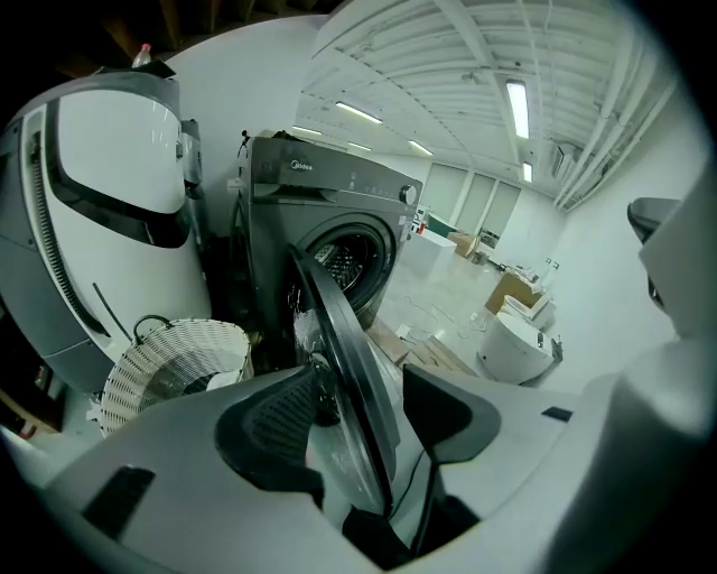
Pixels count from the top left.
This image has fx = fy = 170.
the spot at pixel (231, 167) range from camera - 43.9 in
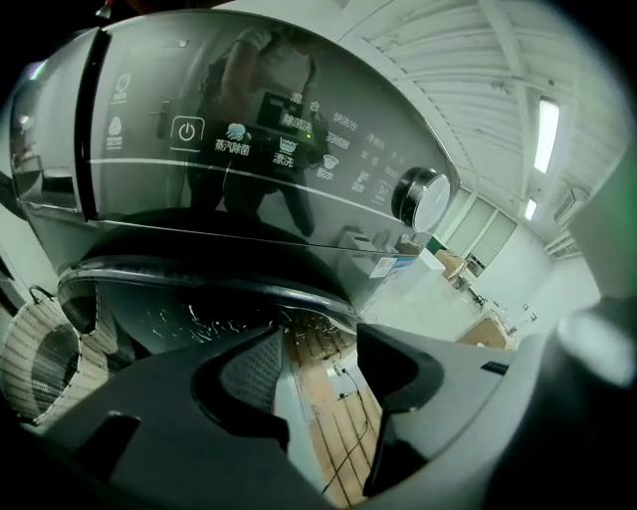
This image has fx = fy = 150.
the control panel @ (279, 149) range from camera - 2.8 in
